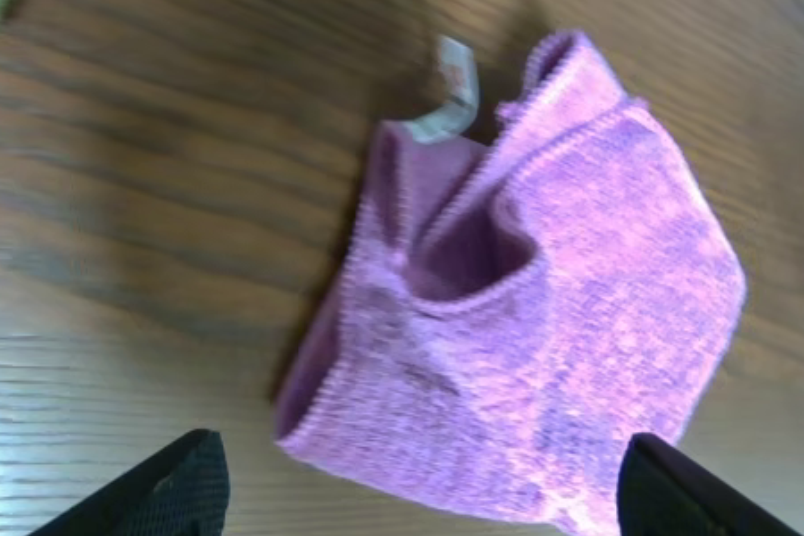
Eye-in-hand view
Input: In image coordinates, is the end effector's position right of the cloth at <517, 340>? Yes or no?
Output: No.
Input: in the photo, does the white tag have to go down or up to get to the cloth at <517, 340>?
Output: Down.
